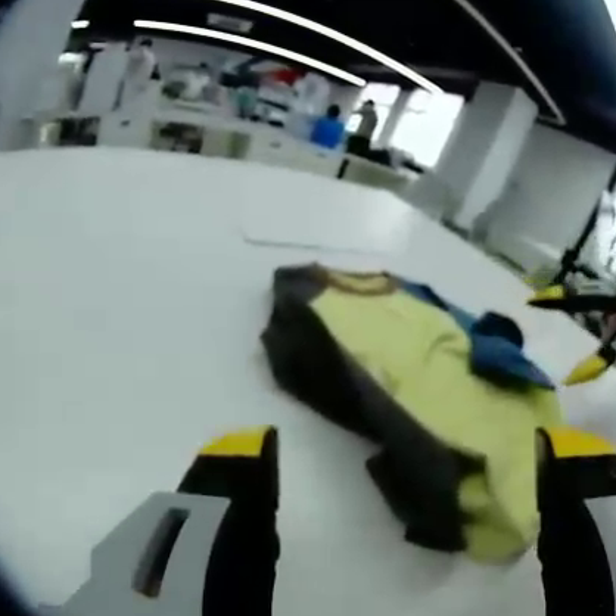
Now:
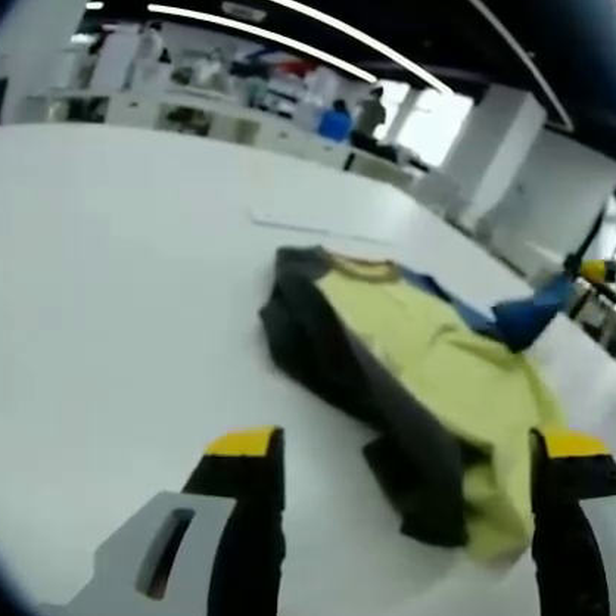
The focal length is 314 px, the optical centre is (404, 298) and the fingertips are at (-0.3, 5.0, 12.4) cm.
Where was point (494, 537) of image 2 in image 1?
[492, 541]
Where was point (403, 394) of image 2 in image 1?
[400, 408]
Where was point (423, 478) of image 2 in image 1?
[421, 489]
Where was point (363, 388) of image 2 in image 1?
[362, 404]
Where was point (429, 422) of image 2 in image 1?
[425, 435]
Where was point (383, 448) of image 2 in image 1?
[384, 462]
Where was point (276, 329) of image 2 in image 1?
[276, 351]
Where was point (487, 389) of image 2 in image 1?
[483, 398]
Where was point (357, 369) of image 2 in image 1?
[355, 385]
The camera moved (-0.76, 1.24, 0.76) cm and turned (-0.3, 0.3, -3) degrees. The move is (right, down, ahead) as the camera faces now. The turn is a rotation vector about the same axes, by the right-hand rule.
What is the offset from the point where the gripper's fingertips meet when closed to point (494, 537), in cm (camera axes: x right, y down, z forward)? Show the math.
Match in image 1: (492, 541)
Lens distortion: too large to triangulate
Depth by eye ≈ 15.3 cm
Right of the camera ≈ 5.8 cm
Down from the camera ≈ 15.5 cm
From the fingertips = (right, down, depth) - fingertips = (5.8, 15.5, 15.3) - (-0.3, 5.0, 12.4) = (6.1, 10.5, 2.9) cm
Is that point where the fingertips would close? no
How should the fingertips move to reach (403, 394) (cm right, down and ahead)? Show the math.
Match in image 1: (400, 408)
Lens distortion: too large to triangulate
Depth by eye ≈ 17.6 cm
Right of the camera ≈ -0.1 cm
Down from the camera ≈ 5.6 cm
From the fingertips = (right, down, depth) - fingertips = (-0.1, 5.6, 17.6) - (-0.3, 5.0, 12.4) = (0.2, 0.6, 5.2) cm
Is that point where the fingertips would close? no
